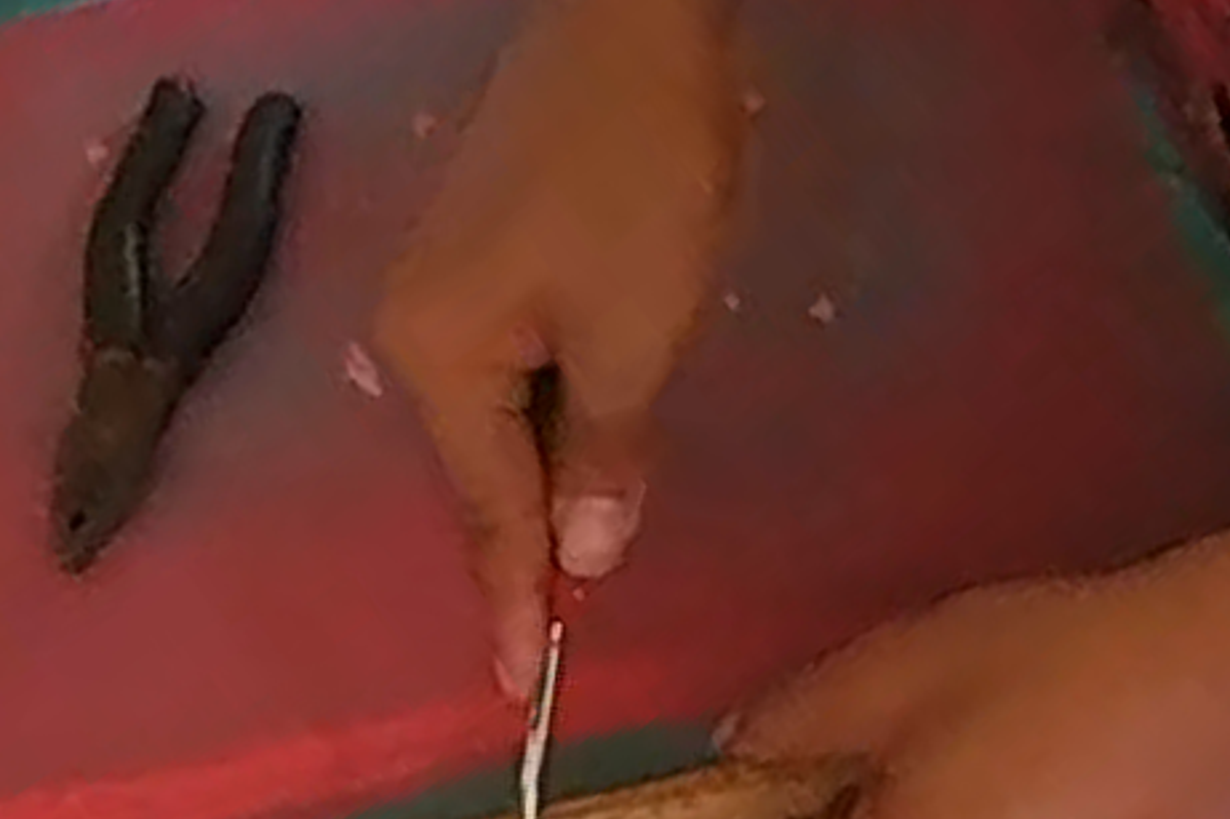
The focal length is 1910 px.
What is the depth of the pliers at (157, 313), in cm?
54.2
